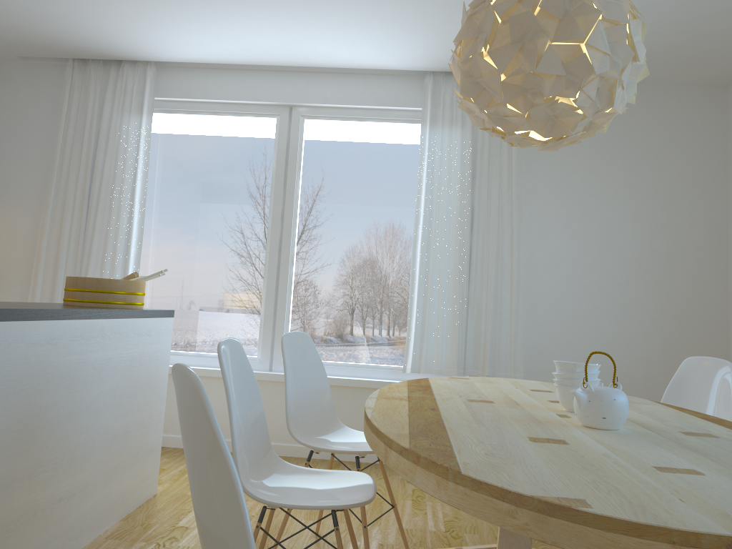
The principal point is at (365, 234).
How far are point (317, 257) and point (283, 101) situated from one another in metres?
1.16

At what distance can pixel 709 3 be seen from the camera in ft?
10.8

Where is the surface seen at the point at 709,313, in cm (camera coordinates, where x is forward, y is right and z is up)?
(422, 229, -53)

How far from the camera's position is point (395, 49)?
13.5ft

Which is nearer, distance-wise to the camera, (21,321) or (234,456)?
(234,456)

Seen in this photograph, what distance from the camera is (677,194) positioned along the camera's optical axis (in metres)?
4.33

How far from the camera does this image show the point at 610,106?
196 centimetres

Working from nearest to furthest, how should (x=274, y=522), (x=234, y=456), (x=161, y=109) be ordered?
1. (x=234, y=456)
2. (x=274, y=522)
3. (x=161, y=109)

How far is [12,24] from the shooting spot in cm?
409

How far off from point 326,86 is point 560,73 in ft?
9.49

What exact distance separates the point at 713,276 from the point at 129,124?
419 centimetres

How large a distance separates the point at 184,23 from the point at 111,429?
8.05 ft

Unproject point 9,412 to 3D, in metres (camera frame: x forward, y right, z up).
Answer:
(2.01, -1.13, -0.57)

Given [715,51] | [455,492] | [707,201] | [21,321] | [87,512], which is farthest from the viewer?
[707,201]

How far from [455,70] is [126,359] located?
1.91 m

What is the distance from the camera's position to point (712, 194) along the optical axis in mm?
4314

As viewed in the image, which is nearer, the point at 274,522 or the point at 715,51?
the point at 274,522

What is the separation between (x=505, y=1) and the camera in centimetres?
196

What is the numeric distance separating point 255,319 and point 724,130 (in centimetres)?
352

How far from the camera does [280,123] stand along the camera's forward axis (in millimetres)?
4626

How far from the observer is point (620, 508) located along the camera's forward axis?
3.30ft

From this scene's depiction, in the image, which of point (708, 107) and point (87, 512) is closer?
point (87, 512)

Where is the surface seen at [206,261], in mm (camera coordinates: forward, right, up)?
(4569, -1149, -193)
